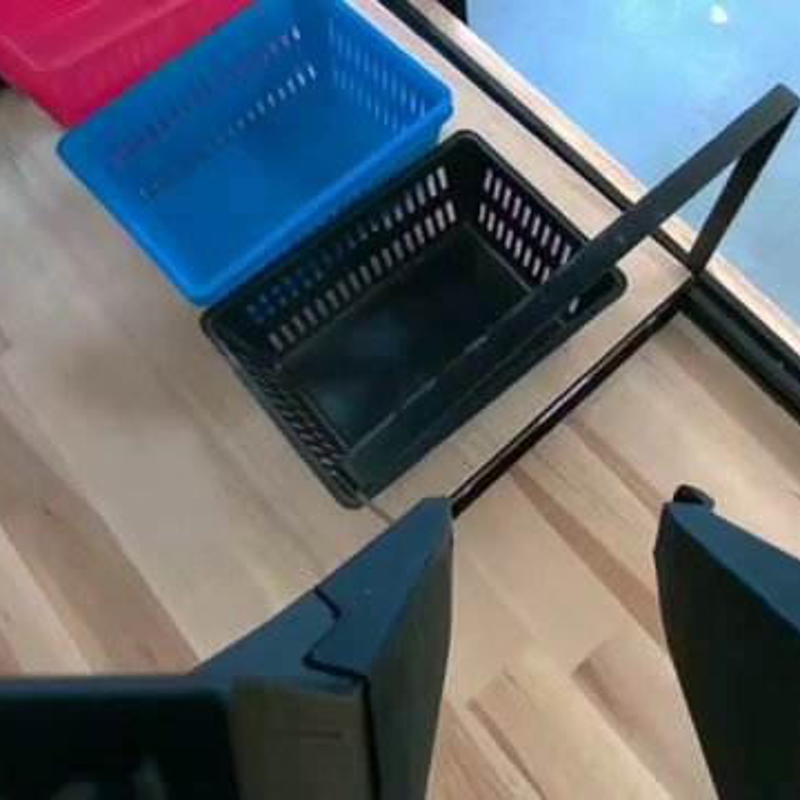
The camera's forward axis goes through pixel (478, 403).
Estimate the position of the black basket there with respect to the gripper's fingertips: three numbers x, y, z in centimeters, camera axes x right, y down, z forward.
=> (-7.1, -6.7, 26.5)
